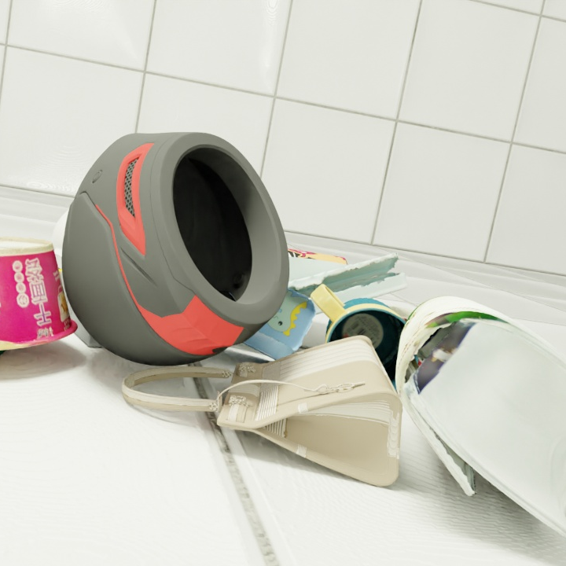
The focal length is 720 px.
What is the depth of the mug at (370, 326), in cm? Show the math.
Opposite edges: (310, 294), (398, 349)
Real span: about 10.0 cm
Apparent span = sqrt((398 - 310)^2 + (349 - 294)^2) = 104 px
Depth = focal length * real span / apparent span = 720 * 10.0 / 104 = 69.2 cm
